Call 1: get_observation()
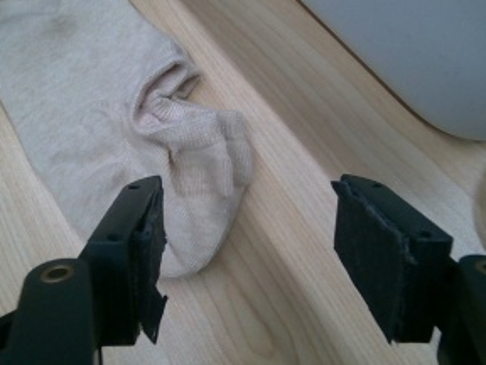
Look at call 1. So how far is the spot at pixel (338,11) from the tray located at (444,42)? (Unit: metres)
0.052
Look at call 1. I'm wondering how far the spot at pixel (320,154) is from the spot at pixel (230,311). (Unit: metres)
0.074
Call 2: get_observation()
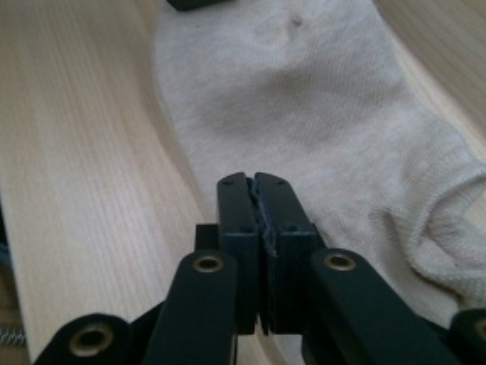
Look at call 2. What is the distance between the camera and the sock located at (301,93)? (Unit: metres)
0.126
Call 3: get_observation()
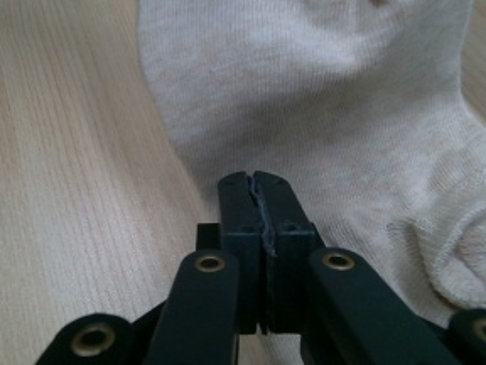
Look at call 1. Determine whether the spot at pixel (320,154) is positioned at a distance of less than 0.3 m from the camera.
yes
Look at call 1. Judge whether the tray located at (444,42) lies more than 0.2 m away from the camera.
no
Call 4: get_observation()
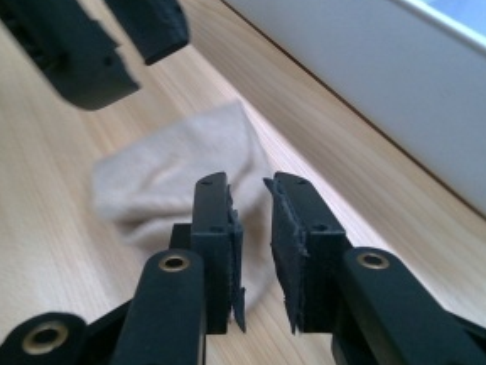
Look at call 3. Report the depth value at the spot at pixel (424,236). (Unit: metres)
0.099
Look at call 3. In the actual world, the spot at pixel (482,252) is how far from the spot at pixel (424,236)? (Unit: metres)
0.014
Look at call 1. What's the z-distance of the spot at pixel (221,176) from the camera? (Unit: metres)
0.153
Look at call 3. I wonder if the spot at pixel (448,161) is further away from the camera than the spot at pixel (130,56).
no
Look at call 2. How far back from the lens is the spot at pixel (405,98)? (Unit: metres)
0.130
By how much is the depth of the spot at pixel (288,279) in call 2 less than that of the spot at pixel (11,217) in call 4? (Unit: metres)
0.125
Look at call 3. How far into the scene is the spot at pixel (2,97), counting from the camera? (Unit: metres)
0.136
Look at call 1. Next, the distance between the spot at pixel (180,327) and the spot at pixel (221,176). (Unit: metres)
0.062
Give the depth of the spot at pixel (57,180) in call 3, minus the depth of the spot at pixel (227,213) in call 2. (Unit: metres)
0.048
